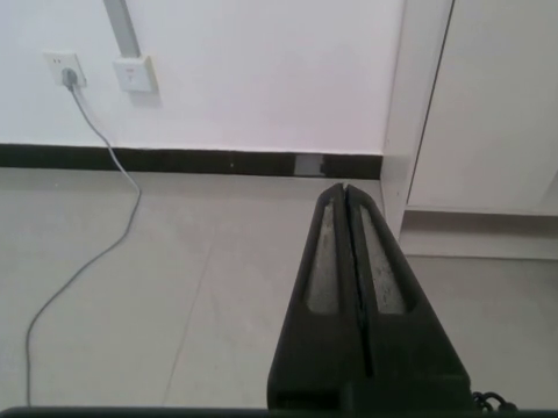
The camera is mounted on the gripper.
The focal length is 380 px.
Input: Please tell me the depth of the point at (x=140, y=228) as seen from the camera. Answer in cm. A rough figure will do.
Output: About 93 centimetres.
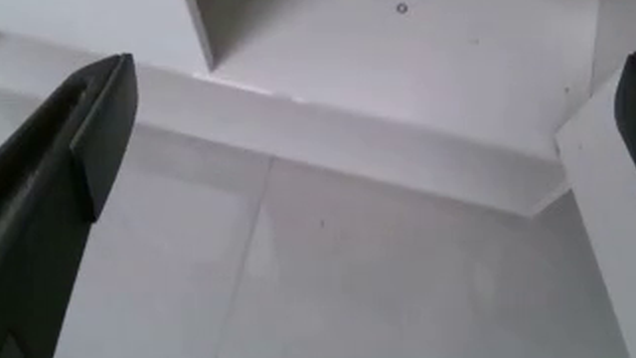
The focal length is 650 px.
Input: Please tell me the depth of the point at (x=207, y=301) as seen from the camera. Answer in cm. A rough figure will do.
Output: About 55 centimetres.
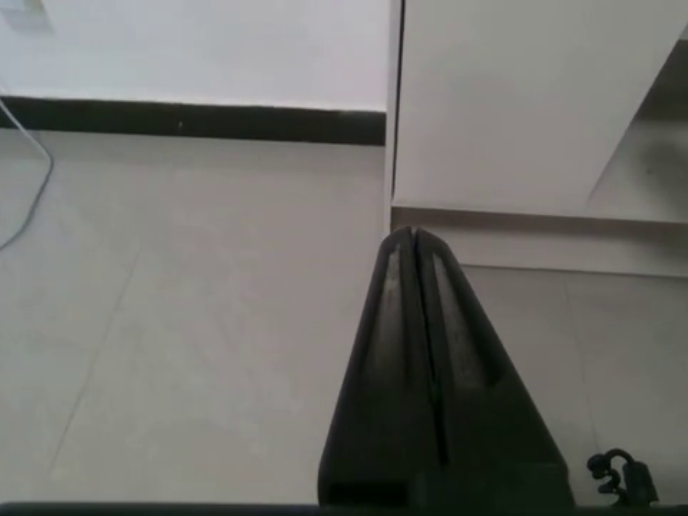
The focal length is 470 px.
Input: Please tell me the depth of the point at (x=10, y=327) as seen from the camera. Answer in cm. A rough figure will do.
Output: About 72 centimetres.
